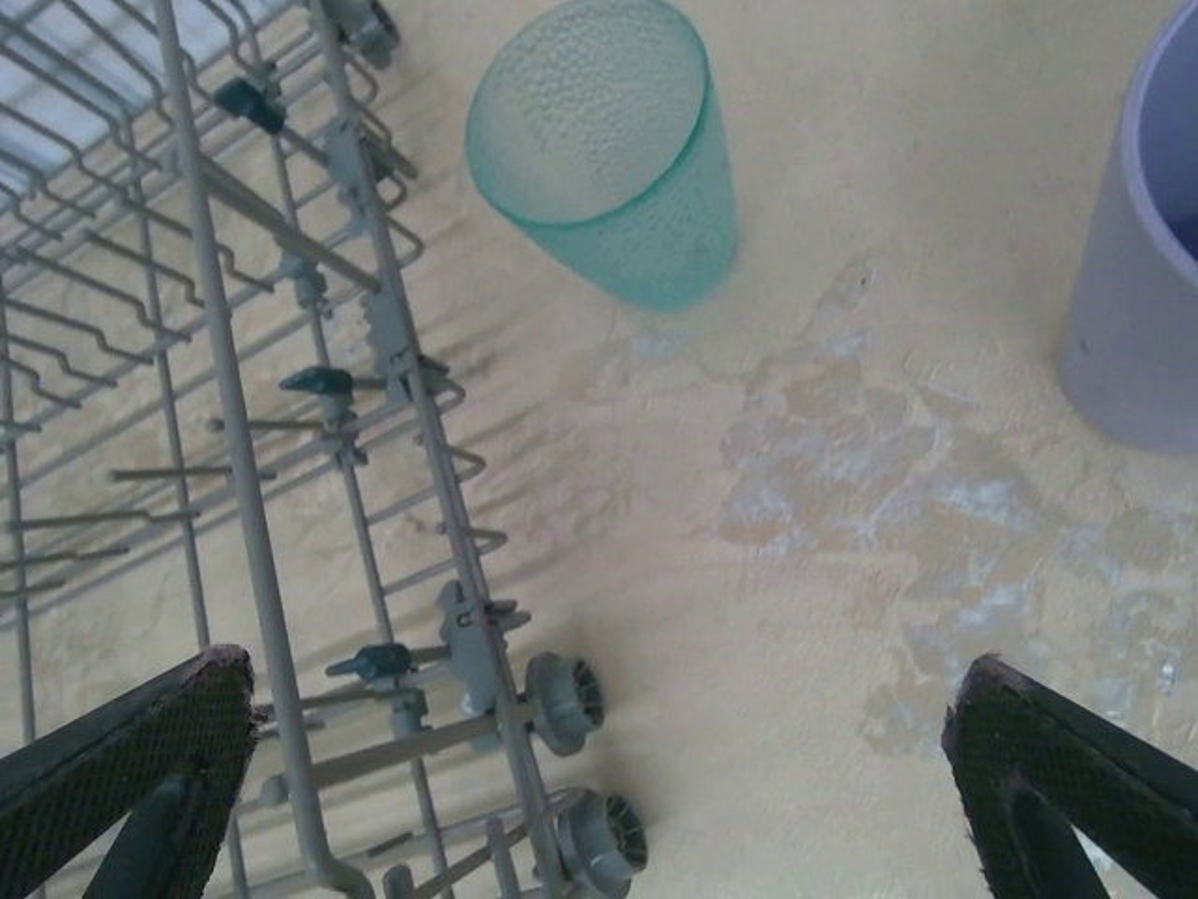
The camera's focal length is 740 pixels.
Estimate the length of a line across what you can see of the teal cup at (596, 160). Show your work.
Physical size ≈ 7.5 cm
Endpoints: (476, 183), (724, 136)
Size in pixels = √((724 - 476)² + (183 - 136)²) = 252 px
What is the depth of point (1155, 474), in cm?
22.7
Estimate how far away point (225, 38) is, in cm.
44.9
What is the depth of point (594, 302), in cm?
31.2
